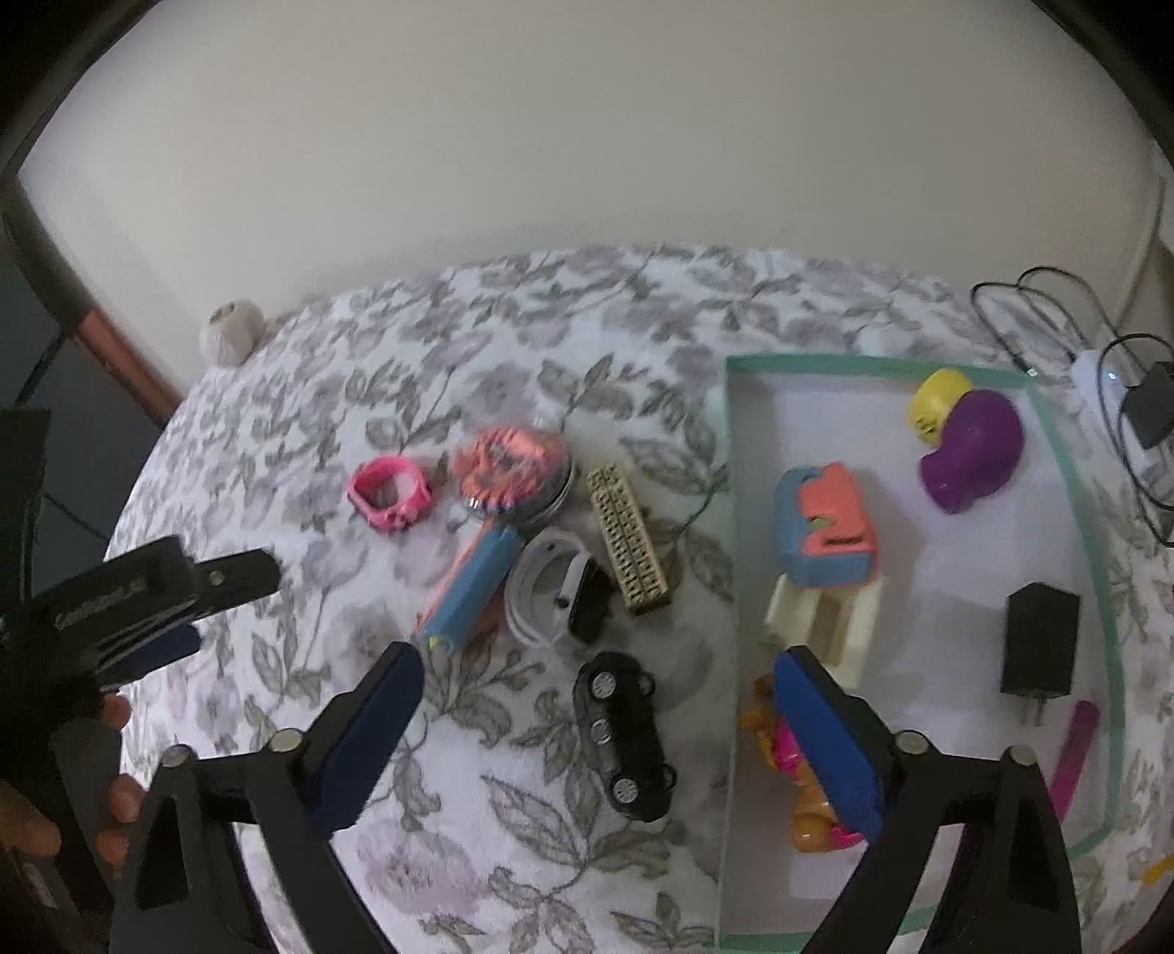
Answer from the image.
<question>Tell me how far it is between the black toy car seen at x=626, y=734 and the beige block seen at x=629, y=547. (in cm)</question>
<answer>roughly 8.8 cm</answer>
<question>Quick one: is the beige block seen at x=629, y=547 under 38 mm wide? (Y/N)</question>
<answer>Y</answer>
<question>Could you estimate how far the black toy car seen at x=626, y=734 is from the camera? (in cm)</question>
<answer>roughly 15.9 cm</answer>
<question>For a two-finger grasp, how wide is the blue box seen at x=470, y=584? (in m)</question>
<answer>roughly 0.023 m</answer>
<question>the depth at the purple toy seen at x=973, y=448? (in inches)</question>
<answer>roughly 6.3 in</answer>
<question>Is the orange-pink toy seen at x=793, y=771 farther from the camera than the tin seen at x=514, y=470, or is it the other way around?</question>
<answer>the tin</answer>
